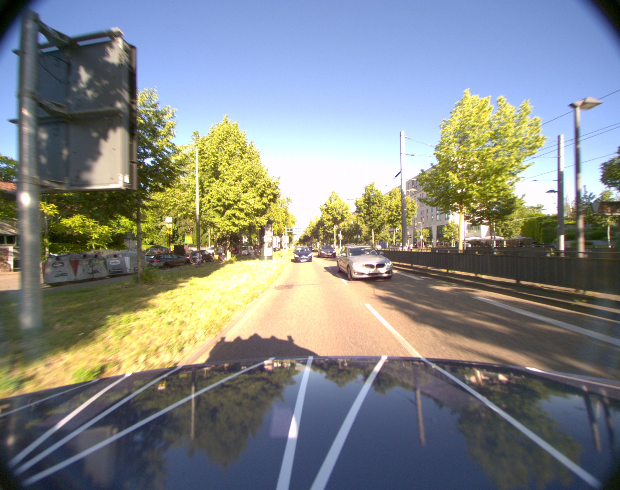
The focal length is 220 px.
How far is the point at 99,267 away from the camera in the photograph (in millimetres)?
11143

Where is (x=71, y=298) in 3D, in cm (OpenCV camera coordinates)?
(-702, 151, 639)

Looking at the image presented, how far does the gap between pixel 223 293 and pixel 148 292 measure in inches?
105

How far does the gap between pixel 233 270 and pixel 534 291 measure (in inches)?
536

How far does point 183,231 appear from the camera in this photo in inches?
2227

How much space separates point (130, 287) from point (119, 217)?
103 inches

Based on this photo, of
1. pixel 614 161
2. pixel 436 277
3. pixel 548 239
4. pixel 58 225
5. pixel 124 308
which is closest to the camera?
pixel 124 308

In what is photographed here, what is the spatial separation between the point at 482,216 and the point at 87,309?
2572cm

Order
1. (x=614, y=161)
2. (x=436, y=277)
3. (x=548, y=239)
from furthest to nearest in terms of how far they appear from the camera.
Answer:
(x=548, y=239) > (x=614, y=161) > (x=436, y=277)

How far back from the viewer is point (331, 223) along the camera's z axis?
3757 centimetres

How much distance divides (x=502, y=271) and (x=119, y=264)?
18.2m

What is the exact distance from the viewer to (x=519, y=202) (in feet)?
61.1

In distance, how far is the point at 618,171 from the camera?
37.6 ft

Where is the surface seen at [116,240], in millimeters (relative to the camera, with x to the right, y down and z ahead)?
(-24902, -914, 27898)

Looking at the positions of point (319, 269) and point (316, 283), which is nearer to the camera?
point (316, 283)

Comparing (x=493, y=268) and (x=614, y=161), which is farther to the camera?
(x=614, y=161)

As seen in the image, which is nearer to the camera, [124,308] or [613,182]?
[124,308]

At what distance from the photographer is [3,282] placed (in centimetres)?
1331

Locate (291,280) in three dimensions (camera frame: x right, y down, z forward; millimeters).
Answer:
(-995, 1661, 11064)

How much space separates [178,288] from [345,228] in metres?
65.9

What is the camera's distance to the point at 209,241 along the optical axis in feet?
187

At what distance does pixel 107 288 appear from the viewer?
324 inches

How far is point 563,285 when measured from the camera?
5.20m
